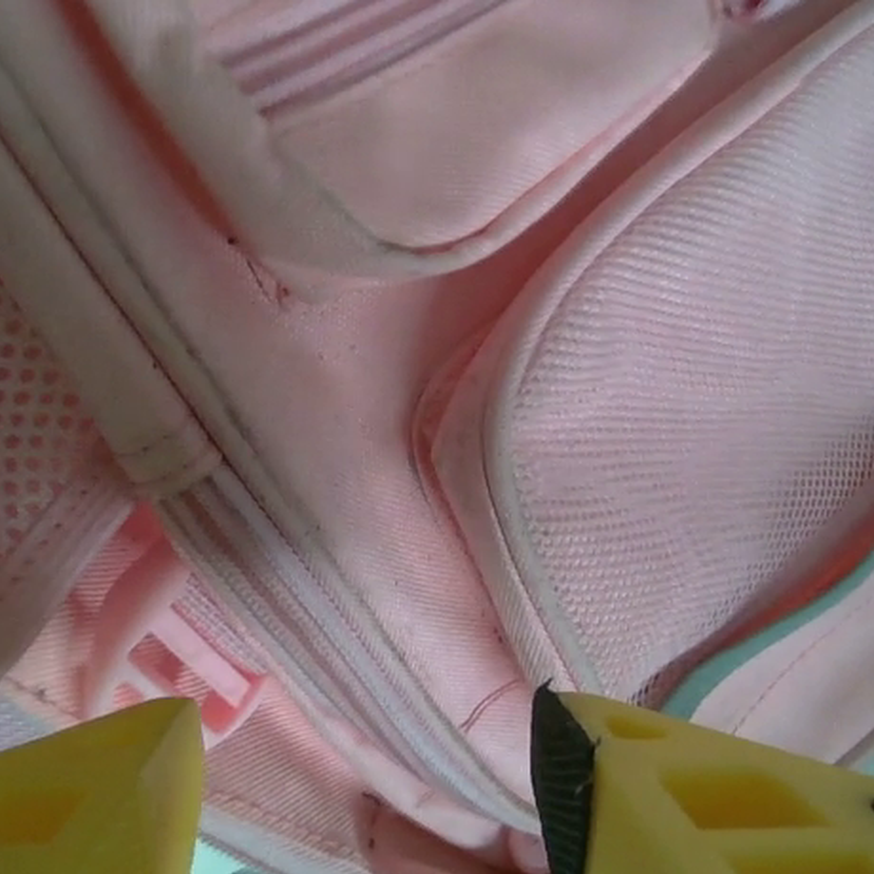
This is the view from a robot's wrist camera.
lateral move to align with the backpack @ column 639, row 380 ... 4.9 centimetres right
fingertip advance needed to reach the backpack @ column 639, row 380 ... 5.9 centimetres
